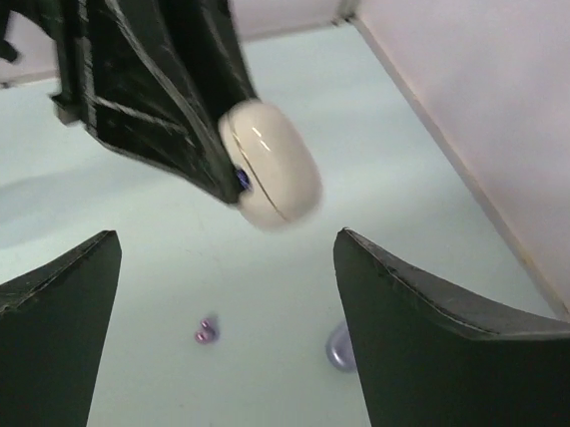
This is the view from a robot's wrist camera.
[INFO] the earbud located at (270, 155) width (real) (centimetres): 3
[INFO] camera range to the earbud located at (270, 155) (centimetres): 17
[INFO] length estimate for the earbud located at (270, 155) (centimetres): 5
